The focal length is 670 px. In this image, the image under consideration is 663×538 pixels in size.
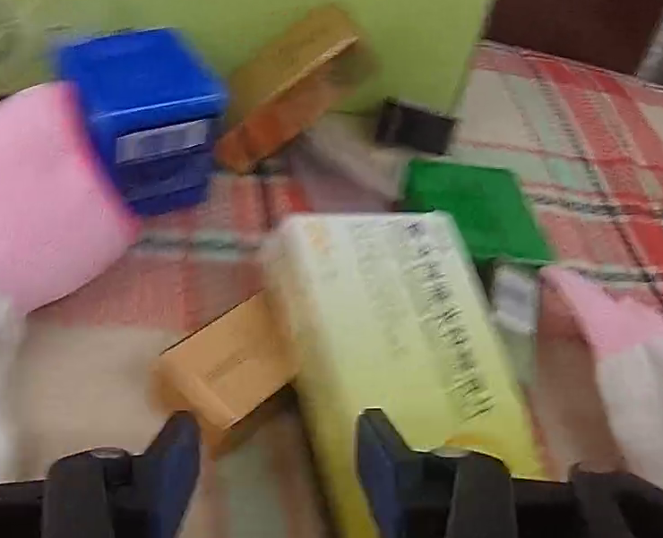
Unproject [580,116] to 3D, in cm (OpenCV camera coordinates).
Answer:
(16.9, -10.1, 41.9)

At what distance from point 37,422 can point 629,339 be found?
0.708 ft

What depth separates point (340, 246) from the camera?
204 millimetres

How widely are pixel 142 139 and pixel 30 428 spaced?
0.105 metres

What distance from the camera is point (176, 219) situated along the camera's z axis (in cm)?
26.1

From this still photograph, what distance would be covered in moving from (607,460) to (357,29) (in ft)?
0.662

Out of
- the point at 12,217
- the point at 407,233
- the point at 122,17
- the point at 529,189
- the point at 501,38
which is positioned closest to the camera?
the point at 12,217

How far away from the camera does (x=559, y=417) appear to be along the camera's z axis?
247mm

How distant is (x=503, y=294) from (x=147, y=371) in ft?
0.445

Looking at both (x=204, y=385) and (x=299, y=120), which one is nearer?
(x=204, y=385)

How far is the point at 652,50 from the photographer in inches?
20.76

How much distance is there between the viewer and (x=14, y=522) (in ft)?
0.281

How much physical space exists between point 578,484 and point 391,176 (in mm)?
205

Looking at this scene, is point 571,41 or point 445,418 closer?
point 445,418

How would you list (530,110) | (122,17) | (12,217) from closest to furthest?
(12,217)
(122,17)
(530,110)

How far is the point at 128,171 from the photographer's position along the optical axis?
0.230m

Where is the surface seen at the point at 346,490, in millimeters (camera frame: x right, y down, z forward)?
(5, 62, 180)

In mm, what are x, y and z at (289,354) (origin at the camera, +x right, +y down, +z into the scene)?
(-13, 26, 203)

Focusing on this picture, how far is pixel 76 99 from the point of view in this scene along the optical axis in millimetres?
215

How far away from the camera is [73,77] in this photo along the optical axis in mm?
219

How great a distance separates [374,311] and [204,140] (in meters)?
0.096

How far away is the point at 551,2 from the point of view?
1.538 ft

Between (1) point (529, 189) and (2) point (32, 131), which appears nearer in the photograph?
(2) point (32, 131)
